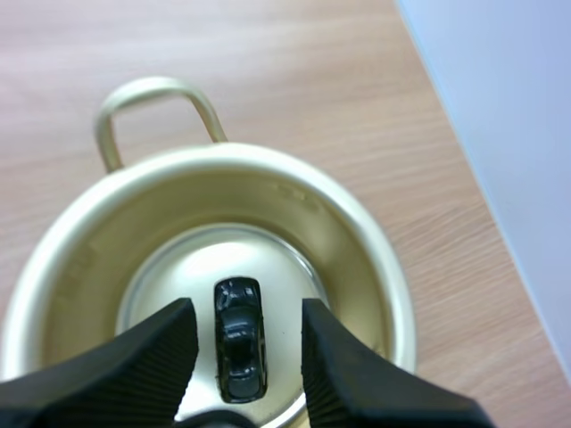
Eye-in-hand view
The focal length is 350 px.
Prompt: Given the loop handle seen at (152, 87) and the car seen at (238, 338), return the one farther from the camera.
Response: The loop handle

Prompt: More than 40 centimeters between the camera and the spot at (247, 15)? Yes or no?
Response: No

Prompt: Of the spot at (289, 410) and the spot at (128, 198), which is a longer way from the camera?
Response: The spot at (289, 410)

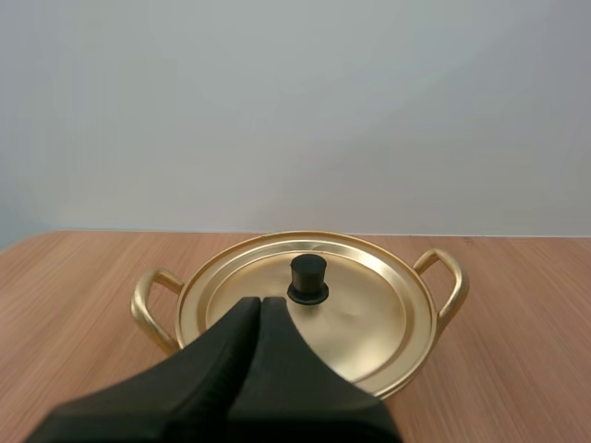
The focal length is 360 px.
Prompt: Given the spot at (319, 77) and the spot at (178, 223), return the one farther from the camera.
Response: The spot at (178, 223)

Prompt: More than 70 centimeters between the camera and the spot at (135, 181)? Yes or no?
Response: No

Prompt: Of the spot at (237, 72) and the spot at (186, 244), which is a longer way from the camera?
Response: The spot at (186, 244)

